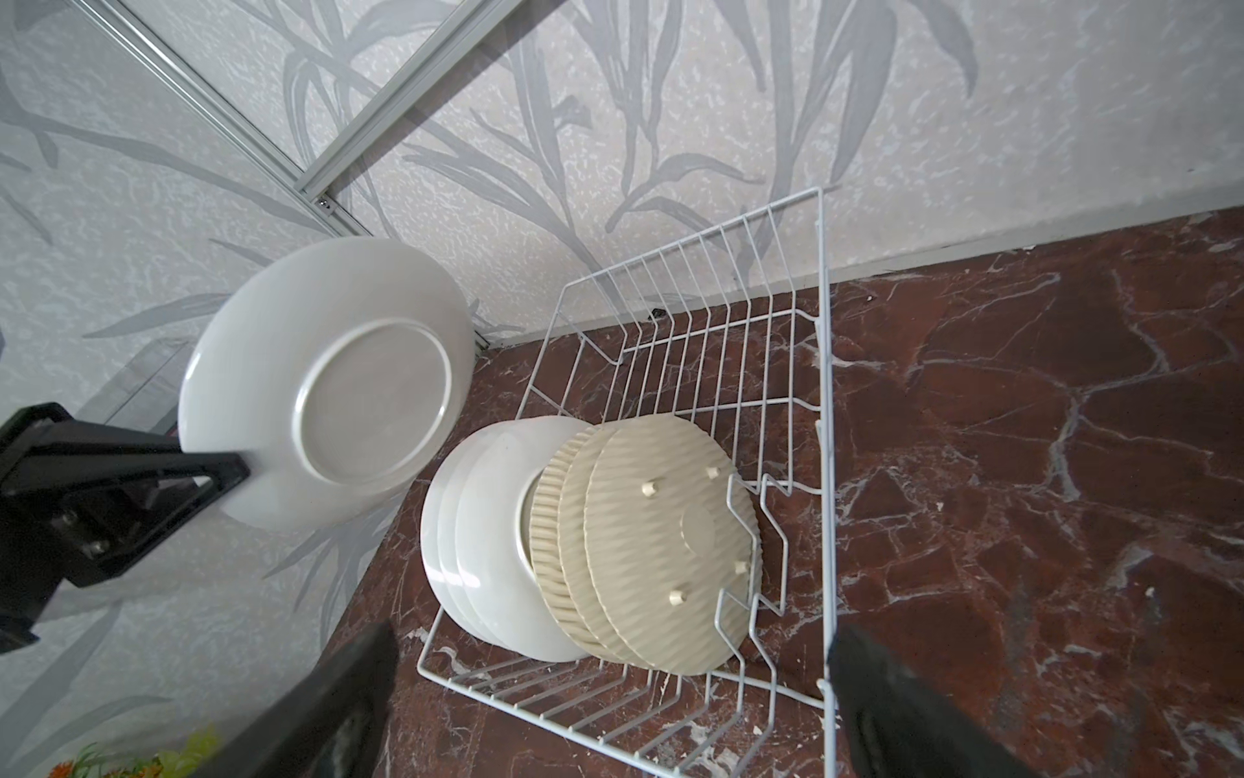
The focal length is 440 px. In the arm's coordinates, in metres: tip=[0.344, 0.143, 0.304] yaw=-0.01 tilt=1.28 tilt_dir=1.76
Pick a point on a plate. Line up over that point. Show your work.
Plate: pixel (334, 354)
Where the gripper would land: (869, 771)
Offset right in the picture ≈ -0.170 m
Offset up in the picture ≈ 0.157 m
Picture right, in the arm's axes = (cos(yaw), sin(yaw)) = (cos(-0.01), sin(-0.01)) = (1.000, -0.010)
Picture up, in the arm's axes = (-sin(yaw), cos(yaw)) = (0.010, 1.000)
Move = offset right × picture right + offset up × picture up = -0.170 × (1.000, -0.010) + 0.157 × (0.010, 1.000) = (-0.168, 0.159) m
Goal = tip + move = (0.344, 0.143) + (-0.168, 0.159) = (0.176, 0.302) m
Distance to move = √((-0.168)² + 0.159²) = 0.231 m
Lined up to begin with (within 0.02 m)? 0.231 ≥ 0.02, so no
